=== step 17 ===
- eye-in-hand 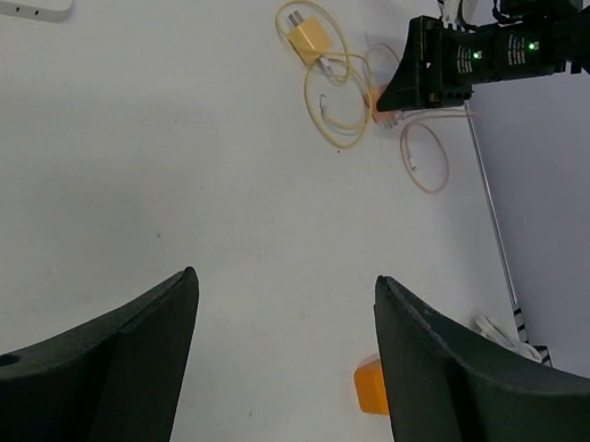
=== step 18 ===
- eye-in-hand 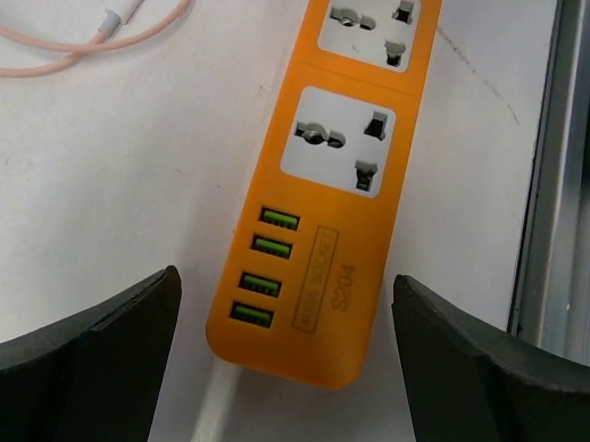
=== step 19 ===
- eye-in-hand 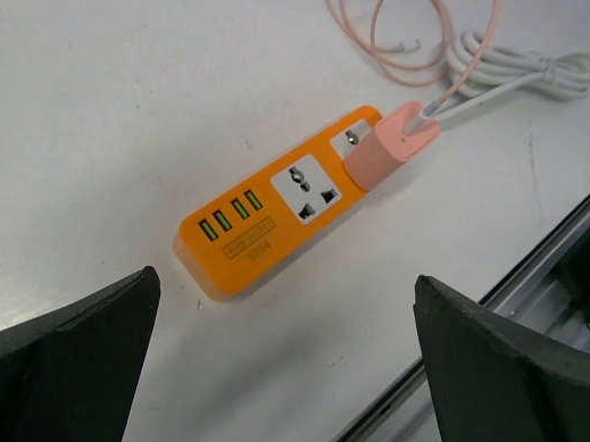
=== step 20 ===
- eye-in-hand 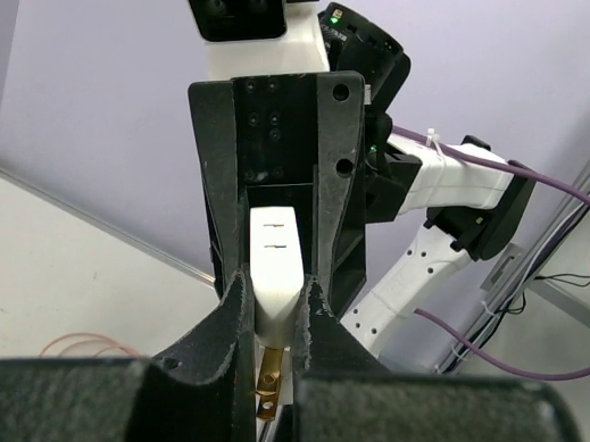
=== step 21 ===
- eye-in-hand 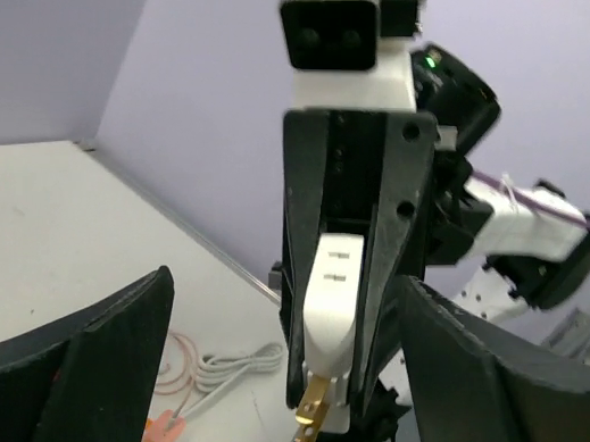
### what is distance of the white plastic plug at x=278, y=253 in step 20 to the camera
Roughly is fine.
14 centimetres

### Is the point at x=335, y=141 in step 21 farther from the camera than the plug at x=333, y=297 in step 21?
yes

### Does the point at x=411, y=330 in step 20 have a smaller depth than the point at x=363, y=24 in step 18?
no

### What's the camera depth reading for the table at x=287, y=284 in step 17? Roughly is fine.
46 centimetres

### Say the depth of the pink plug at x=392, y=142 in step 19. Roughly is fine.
24 centimetres

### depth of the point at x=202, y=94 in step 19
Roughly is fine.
29 centimetres

